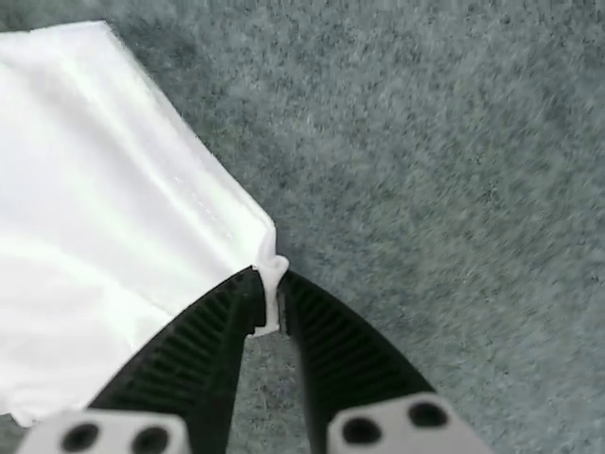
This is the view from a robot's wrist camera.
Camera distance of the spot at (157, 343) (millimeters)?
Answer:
Estimated at 97 mm.
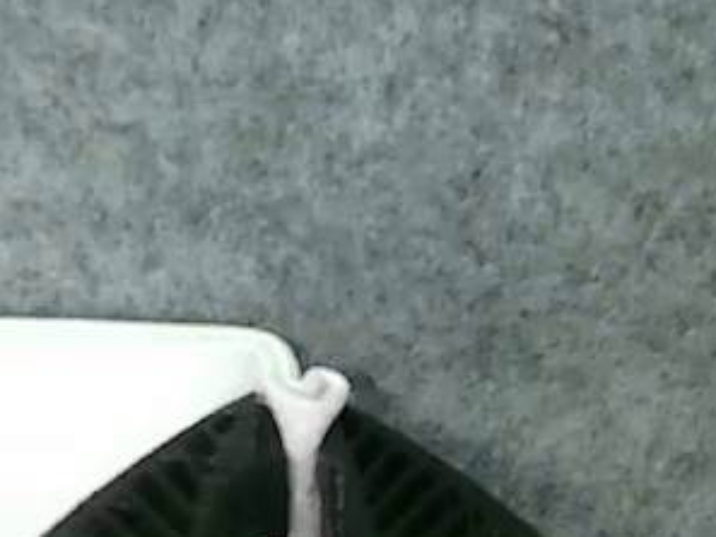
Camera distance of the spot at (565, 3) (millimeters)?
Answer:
Estimated at 119 mm.
